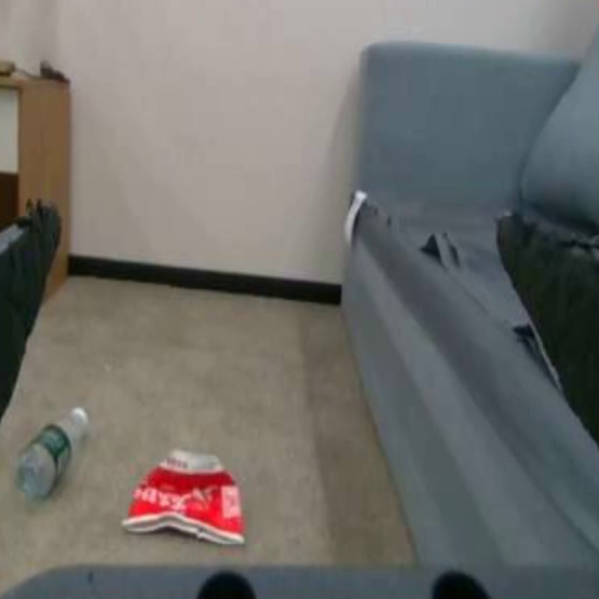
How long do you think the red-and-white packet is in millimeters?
154
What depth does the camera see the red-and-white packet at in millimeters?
776
